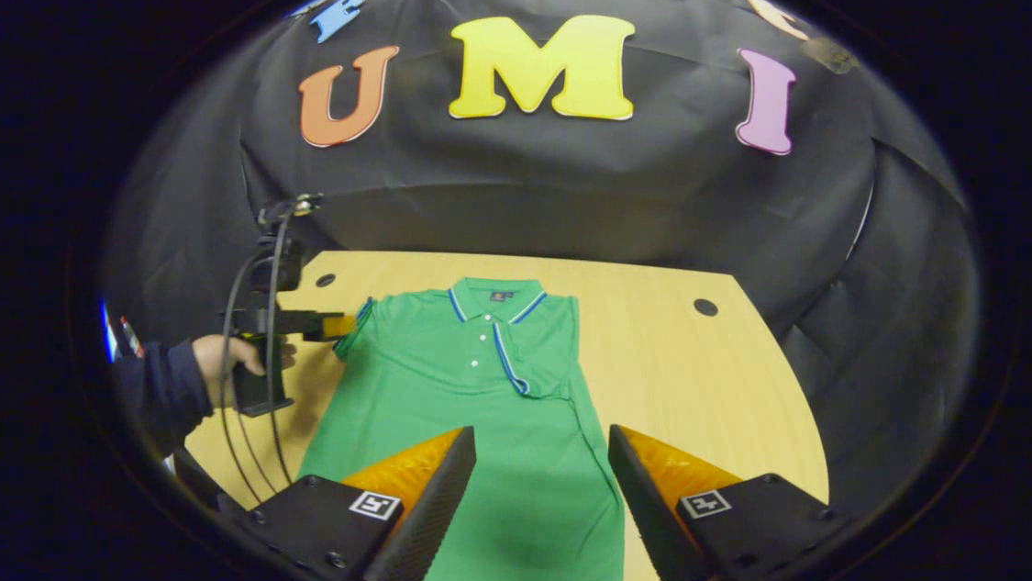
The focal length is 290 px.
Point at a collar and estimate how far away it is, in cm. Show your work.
Pixel: (470, 307)
Edge pixels: (449, 299), (539, 302)
Span in pixels = sqrt((539 - 449)^2 + (302 - 299)^2) = 90 px
True span ≈ 16.6 cm
Depth = focal length * true span / span in pixels = 290 * 16.6 / 90 = 53.5 cm
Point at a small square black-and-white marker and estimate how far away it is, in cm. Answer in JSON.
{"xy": [372, 505], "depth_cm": 5.8}
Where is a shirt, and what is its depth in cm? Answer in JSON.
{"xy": [458, 355], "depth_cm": 42.4}
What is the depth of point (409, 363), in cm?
40.2
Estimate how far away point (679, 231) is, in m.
0.587
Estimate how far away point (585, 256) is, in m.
0.664
